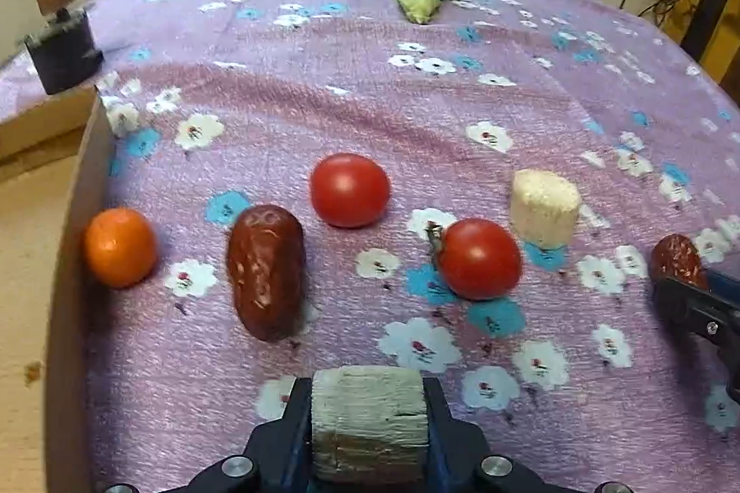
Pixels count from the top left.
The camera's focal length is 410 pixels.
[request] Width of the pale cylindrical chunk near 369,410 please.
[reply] 2.9 cm
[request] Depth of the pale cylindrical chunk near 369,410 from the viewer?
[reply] 9.9 cm
